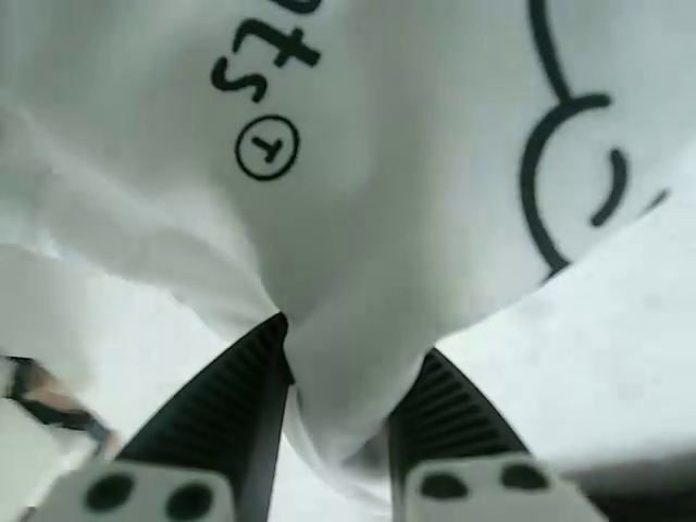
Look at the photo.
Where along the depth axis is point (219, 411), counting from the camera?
About 94 millimeters

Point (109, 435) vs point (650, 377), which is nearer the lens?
Point (650, 377)

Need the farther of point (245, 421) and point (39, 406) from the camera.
Point (39, 406)

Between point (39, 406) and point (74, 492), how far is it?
About 184 millimeters

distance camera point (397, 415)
About 96 millimeters

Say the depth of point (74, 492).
About 70 millimeters

